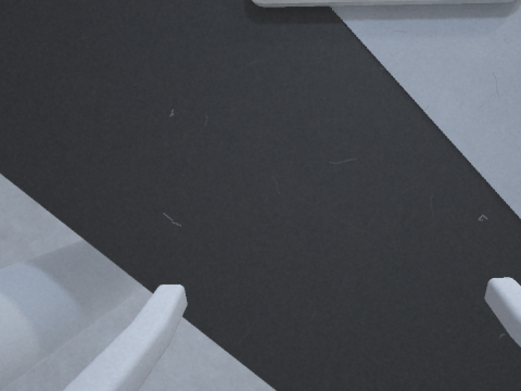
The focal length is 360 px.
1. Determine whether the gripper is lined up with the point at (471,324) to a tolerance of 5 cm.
no
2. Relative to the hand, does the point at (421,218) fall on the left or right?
right
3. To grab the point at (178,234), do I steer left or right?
left
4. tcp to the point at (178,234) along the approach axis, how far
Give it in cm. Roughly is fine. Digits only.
10
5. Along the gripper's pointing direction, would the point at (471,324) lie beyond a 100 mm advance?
no
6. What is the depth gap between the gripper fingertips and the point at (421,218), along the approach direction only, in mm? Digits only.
84
